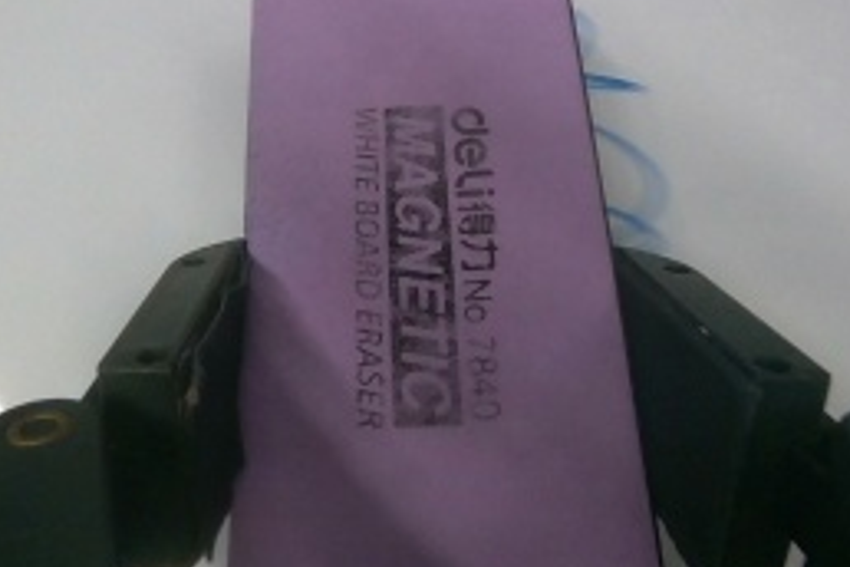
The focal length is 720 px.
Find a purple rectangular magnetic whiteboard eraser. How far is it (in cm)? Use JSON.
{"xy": [439, 529], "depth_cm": 7.9}
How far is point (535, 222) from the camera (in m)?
0.090
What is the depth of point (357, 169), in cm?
9.5
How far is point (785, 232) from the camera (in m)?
0.124
